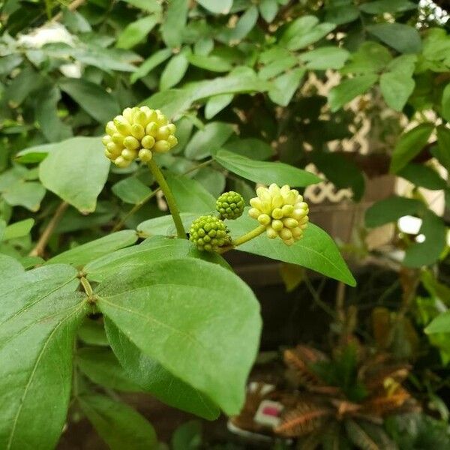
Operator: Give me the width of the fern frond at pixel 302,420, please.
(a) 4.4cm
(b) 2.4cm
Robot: a
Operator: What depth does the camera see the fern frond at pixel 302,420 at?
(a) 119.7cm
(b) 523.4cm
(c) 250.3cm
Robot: a
